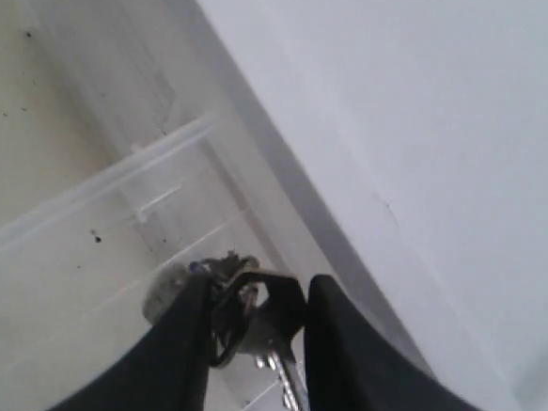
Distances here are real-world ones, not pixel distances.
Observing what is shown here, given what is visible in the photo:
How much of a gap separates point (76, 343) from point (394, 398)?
291 mm

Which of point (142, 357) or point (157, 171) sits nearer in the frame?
point (142, 357)

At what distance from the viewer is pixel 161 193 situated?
0.362m

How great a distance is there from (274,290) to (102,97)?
285 millimetres

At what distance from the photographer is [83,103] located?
360 millimetres

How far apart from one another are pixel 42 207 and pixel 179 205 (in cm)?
9.6

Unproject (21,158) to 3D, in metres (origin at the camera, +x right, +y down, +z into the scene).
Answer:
(-0.182, -0.034, 0.332)

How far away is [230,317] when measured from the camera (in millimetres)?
118

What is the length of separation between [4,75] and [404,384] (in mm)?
373

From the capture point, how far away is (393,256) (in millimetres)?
150

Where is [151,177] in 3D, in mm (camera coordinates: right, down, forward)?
(-96, -22, 362)

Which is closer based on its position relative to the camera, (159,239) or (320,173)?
(320,173)

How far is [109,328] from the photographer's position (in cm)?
32.2

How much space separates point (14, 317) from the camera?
11.92 inches

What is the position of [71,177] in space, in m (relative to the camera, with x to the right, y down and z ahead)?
(-0.150, -0.021, 0.341)

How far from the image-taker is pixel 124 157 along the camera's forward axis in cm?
35.9

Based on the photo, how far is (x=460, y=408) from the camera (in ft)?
0.220

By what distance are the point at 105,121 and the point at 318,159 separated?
0.262m

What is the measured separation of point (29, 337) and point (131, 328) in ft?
0.207

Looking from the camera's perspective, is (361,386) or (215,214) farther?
(215,214)

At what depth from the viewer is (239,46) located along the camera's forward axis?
0.153m

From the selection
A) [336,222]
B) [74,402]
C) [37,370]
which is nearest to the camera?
[74,402]

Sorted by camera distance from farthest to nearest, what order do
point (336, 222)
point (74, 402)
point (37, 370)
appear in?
point (37, 370), point (336, 222), point (74, 402)
